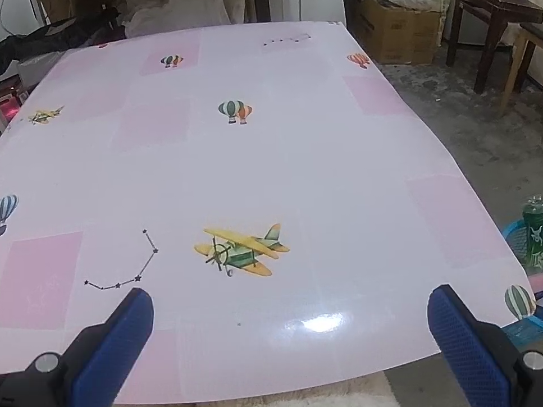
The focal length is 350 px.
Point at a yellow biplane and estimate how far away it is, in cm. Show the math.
Location: (241, 252)
Opposite edges: (200, 254), (289, 249)
Size in the image = √((289 − 200)² + (254 − 249)²) = 89 px
Real size ≈ 6.8 cm
Depth = focal length × real size / size in the image = 350 × 6.8 / 89 = 26.7 cm
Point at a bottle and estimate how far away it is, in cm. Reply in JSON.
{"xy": [537, 235], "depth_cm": 53.4}
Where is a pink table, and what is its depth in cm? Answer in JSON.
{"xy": [233, 176], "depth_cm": 31.3}
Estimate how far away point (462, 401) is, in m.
0.548
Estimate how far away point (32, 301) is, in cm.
22.0
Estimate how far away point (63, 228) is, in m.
0.275
